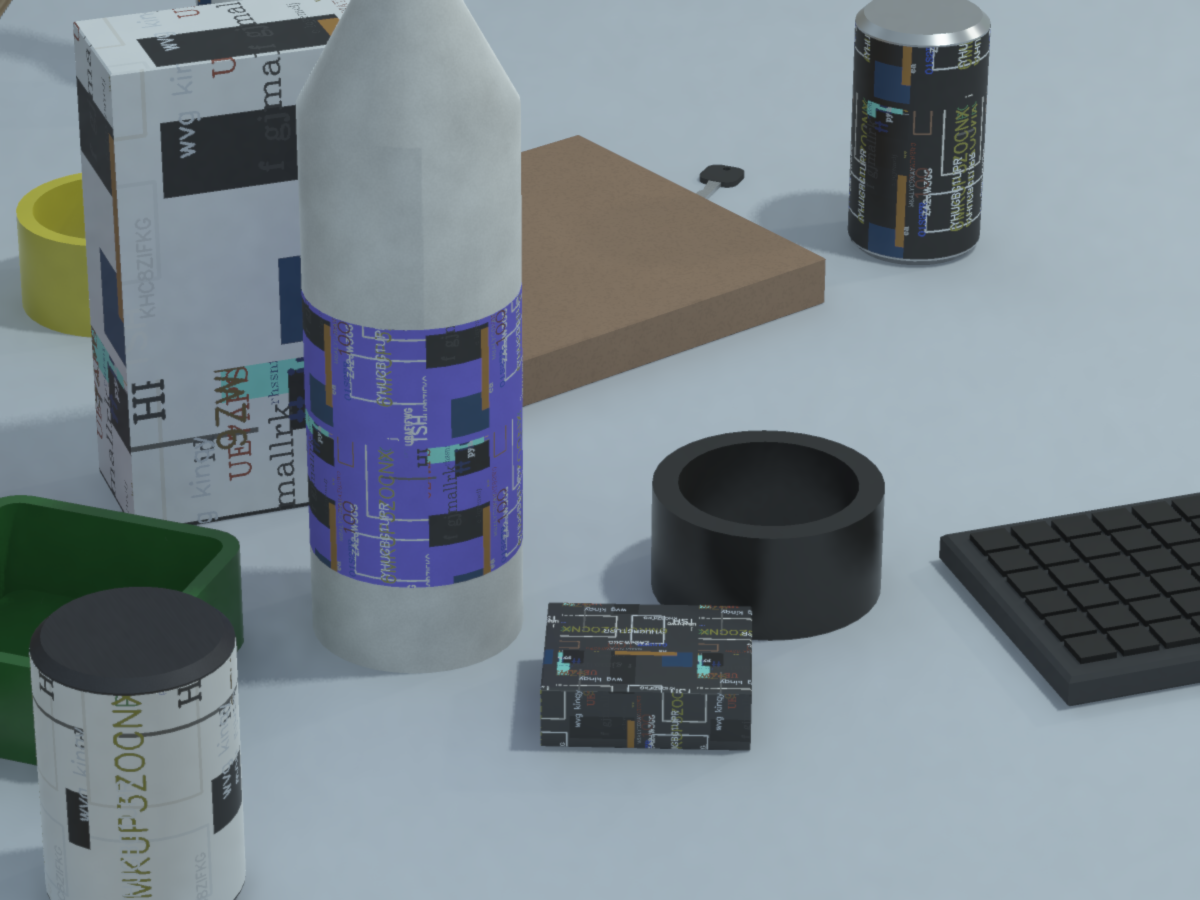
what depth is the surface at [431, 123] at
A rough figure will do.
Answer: 1.5 metres
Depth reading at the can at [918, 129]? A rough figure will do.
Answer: 2.0 metres
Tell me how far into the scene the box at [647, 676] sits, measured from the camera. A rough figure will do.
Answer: 1.6 metres
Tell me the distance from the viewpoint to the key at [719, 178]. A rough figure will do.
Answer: 2.1 metres
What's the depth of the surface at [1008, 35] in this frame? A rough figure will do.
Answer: 2.3 metres
